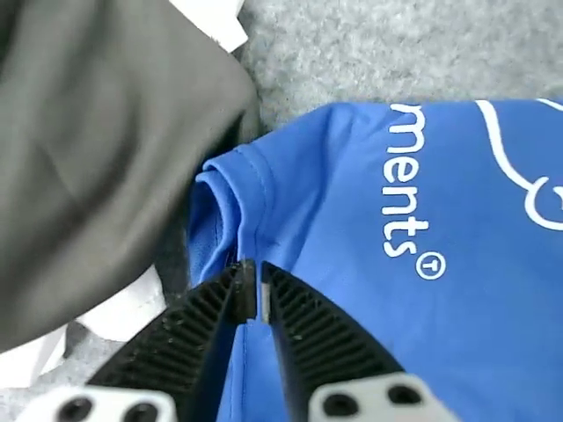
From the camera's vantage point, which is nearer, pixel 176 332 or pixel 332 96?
pixel 176 332

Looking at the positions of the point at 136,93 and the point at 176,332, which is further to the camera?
the point at 136,93

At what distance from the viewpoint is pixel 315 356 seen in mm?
88

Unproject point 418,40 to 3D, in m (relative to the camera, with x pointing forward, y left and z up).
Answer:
(0.155, -0.057, 0.064)

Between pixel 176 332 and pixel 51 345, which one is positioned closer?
pixel 176 332

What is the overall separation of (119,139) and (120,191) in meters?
0.019

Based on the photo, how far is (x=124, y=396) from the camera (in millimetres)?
73

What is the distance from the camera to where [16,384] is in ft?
0.612

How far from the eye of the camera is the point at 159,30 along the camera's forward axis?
0.486 ft

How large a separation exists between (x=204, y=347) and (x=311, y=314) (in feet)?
0.091

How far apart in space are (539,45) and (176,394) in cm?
17.5

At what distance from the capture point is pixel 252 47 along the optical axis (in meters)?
0.156

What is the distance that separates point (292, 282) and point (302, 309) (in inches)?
0.46

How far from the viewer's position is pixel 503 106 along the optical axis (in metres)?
0.150

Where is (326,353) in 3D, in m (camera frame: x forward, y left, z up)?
(0.087, -0.012, -0.032)

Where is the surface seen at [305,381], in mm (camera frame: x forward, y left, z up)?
(81, -7, -35)

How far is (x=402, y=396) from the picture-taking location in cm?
7.6

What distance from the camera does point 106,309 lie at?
17.7 centimetres

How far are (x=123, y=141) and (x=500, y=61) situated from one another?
0.485 feet

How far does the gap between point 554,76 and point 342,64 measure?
0.273 feet

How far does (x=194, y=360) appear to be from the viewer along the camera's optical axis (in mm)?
86
